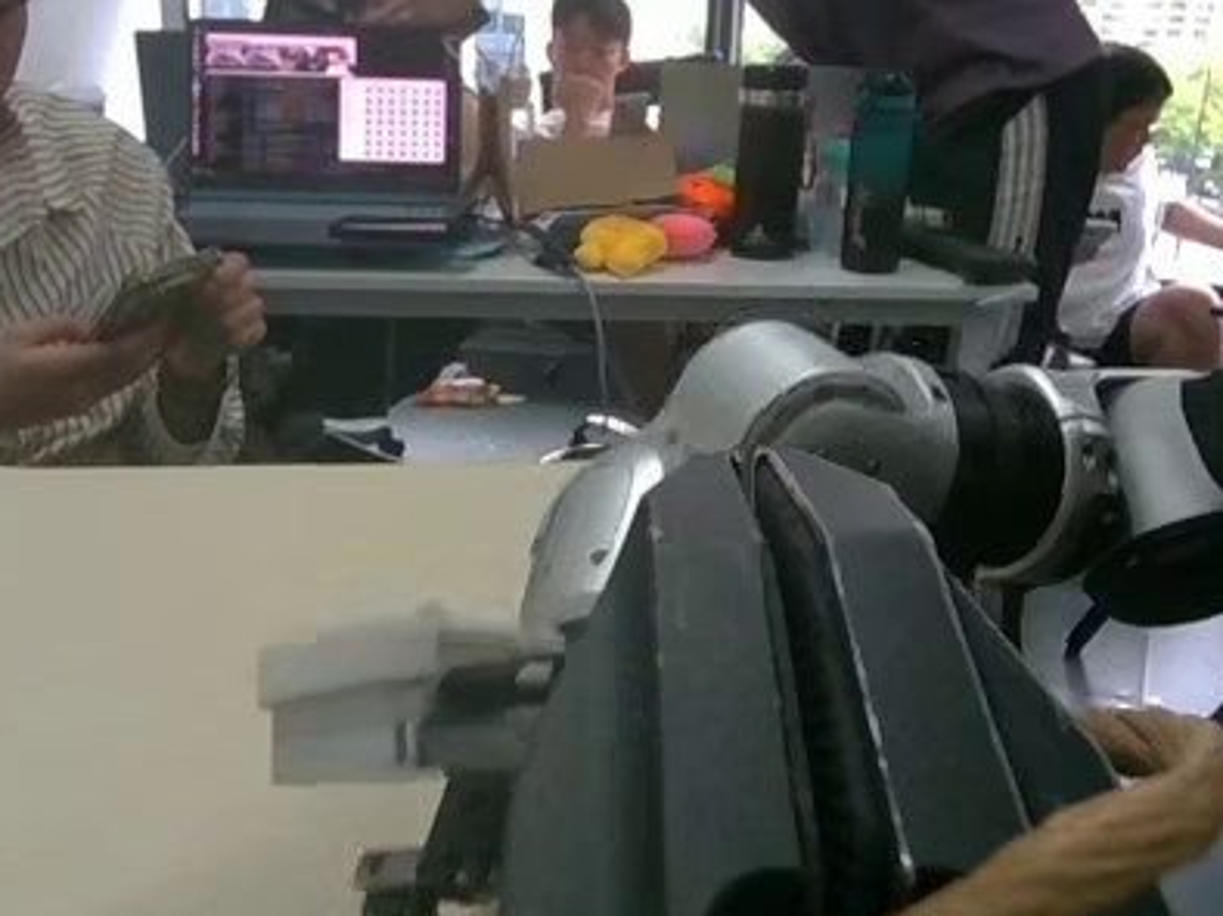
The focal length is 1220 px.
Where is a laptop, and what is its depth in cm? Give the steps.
Pixel: (327, 128)
Endpoints: (194, 136), (460, 136)
Apparent size = 460 − 194 = 266 px
Actual size ≈ 31.7 cm
Distance from the camera = focal length × actual size ÷ apparent size = 1220 × 31.7 ÷ 266 = 145.4 cm
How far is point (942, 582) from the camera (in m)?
0.073
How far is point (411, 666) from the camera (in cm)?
23.4
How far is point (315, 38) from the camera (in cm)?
140.8
